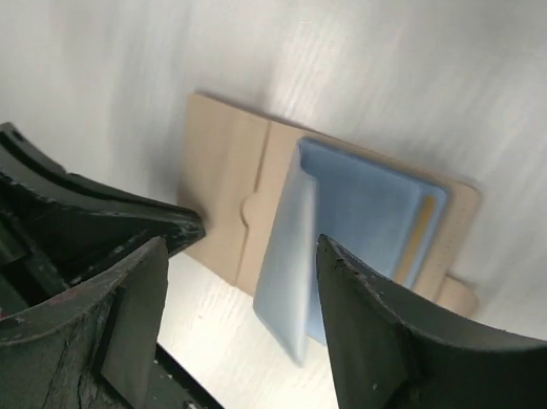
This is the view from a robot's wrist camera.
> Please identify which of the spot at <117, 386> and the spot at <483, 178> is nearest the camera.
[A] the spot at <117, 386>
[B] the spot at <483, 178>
[A]
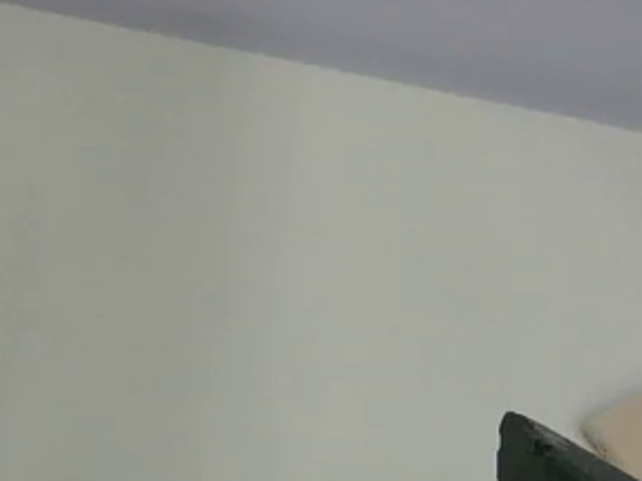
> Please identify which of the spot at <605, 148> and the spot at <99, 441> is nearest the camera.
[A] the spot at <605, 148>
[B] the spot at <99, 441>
[B]
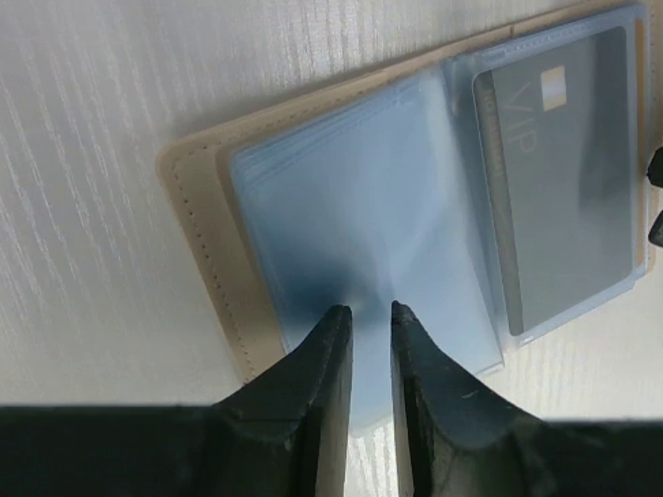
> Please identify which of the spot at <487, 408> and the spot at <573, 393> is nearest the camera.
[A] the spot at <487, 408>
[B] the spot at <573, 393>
[A]
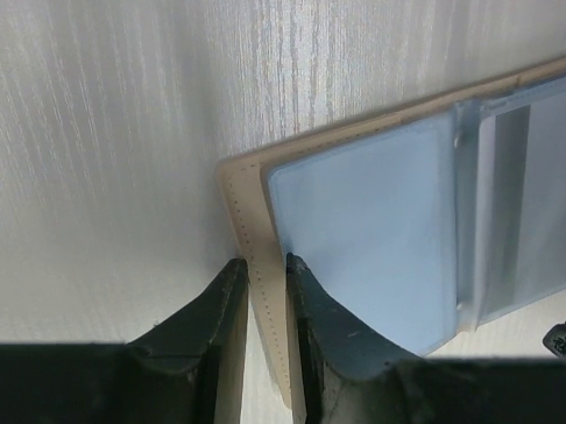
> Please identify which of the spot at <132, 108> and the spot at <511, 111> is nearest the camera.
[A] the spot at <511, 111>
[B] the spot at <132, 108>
[B]
